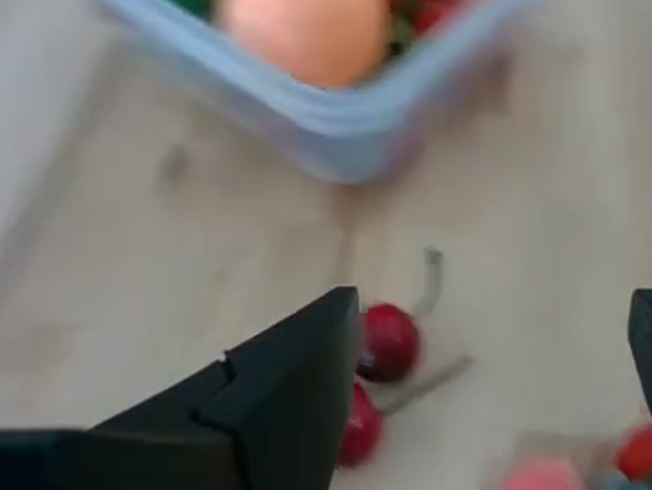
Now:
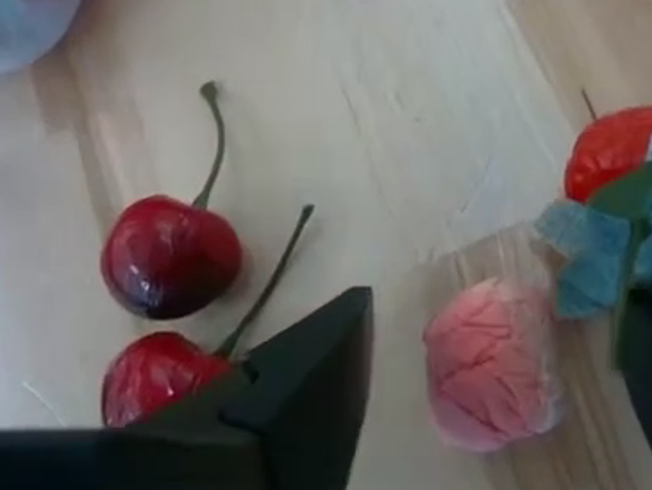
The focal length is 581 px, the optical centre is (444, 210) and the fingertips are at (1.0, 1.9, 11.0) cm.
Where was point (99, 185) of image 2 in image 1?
[341, 269]
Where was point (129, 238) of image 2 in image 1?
[371, 326]
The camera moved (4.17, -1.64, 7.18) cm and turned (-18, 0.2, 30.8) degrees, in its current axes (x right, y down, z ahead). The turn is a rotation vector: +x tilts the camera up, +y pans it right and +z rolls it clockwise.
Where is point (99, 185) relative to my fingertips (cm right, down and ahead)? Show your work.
In image 1: (341, 269)
Lens distortion: small
With the camera's turn undone = (341, 269) rotated by (18, -0.2, -30.8) degrees = (335, 139)
Disparity in x = 335 - 99 = 236 px
Pixels from centre = 335 - 444 = -109 px
Depth = (focal length * move right - pixels from centre * move ahead) / disparity = (581 * 4.17 - (-109) * 7.18) / 236 = (2422.77 - (-782.62)) / 236 = 3205.39 / 236 = 13.6 cm
Right of the camera = (x - centre x) * depth / focal length = (99 - 444) * 13.6 / 581 = -8.1 cm
Down from the camera = (y - centre y) * depth / focal length = (185 - 210) * 13.6 / 581 = -0.6 cm
Offset = (right, down, depth) - fingertips = (-8.1, -0.6, 13.6) - (1.0, 1.9, 11.0) = (-9.1, -2.5, 2.6) cm
Between the fingers? no
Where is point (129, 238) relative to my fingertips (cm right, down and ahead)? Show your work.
In image 1: (371, 326)
Lens distortion: small
With the camera's turn undone = (371, 326) rotated by (18, -0.2, -30.8) degrees = (391, 171)
Disparity in x = 391 - 129 = 262 px
Pixels from centre = 391 - 444 = -53 px
Depth = (focal length * move right - pixels from centre * move ahead) / disparity = (581 * 4.17 - (-53) * 7.18) / 262 = (2422.77 - (-380.54)) / 262 = 2803.31 / 262 = 10.7 cm
Right of the camera = (x - centre x) * depth / focal length = (129 - 444) * 10.7 / 581 = -5.8 cm
Down from the camera = (y - centre y) * depth / focal length = (238 - 210) * 10.7 / 581 = 0.5 cm
Offset = (right, down, depth) - fingertips = (-5.8, 0.5, 10.7) - (1.0, 1.9, 11.0) = (-6.8, -1.4, -0.3) cm
Between the fingers? no
